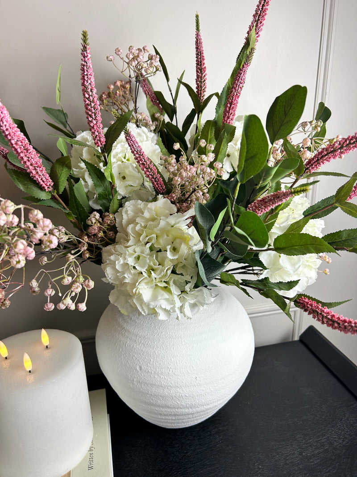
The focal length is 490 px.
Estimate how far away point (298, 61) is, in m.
1.14
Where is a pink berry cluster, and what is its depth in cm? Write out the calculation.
Position in the image: (192, 177)
Endpoints: (177, 210), (209, 144)
Apparent size = √((209 − 177)² + (210 − 144)²) = 73 px
Physical size ≈ 11.3 cm
Depth = focal length × physical size ÷ apparent size = 490 × 11.3 ÷ 73 = 75.8 cm
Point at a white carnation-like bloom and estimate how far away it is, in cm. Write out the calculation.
Position in the image: (154, 261)
Endpoints: (140, 200), (168, 317)
Apparent size = √((168 − 140)² + (317 − 200)²) = 120 px
Physical size ≈ 18.5 cm
Depth = focal length × physical size ÷ apparent size = 490 × 18.5 ÷ 120 = 75.5 cm
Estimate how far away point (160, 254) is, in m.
0.77
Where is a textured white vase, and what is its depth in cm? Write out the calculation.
Position in the image: (177, 360)
Endpoints: (101, 369), (252, 351)
Apparent size = √((252 − 101)² + (369 − 351)²) = 152 px
Physical size ≈ 26.4 cm
Depth = focal length × physical size ÷ apparent size = 490 × 26.4 ÷ 152 = 85.1 cm
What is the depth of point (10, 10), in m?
0.93
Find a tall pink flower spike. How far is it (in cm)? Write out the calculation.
Position in the image: (91, 94)
Endpoints: (83, 30), (98, 146)
Apparent size = √((98 − 83)² + (146 − 30)²) = 117 px
Physical size ≈ 16.1 cm
Depth = focal length × physical size ÷ apparent size = 490 × 16.1 ÷ 117 = 67.4 cm
